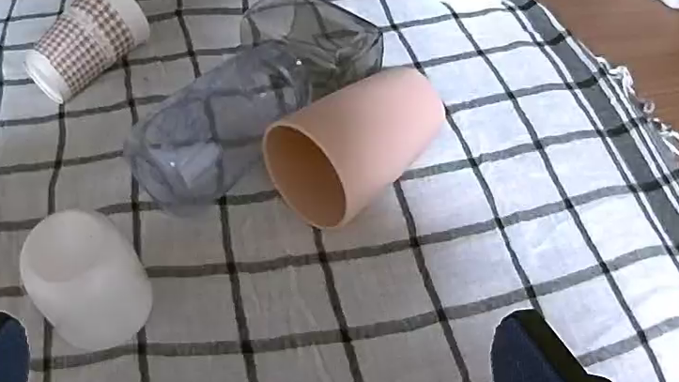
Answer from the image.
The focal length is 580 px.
<question>is the tan cup at (342, 147) more than 4 centimeters across
Return JSON.</question>
<answer>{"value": true}</answer>
<question>If the brown-houndstooth paper cup at (101, 24) were slid to the plain white paper cup at (86, 279), which way would it move in the image, down or up? Return JSON.</question>
<answer>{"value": "down"}</answer>
<question>If the tan cup at (342, 147) stays put, which way does the brown-houndstooth paper cup at (101, 24) go to reach it, right or left? Return JSON.</question>
<answer>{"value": "right"}</answer>
<question>On the screen, to get to the tan cup at (342, 147), which vertical direction does the plain white paper cup at (86, 279) need to take? Return JSON.</question>
<answer>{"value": "up"}</answer>
<question>is the brown-houndstooth paper cup at (101, 24) farther from the camera than the plain white paper cup at (86, 279) or closer? one word please
Return JSON.</question>
<answer>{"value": "farther"}</answer>
<question>Keeping the plain white paper cup at (86, 279) where it is, which way must the tan cup at (342, 147) be moved to reach it, right or left? Return JSON.</question>
<answer>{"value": "left"}</answer>
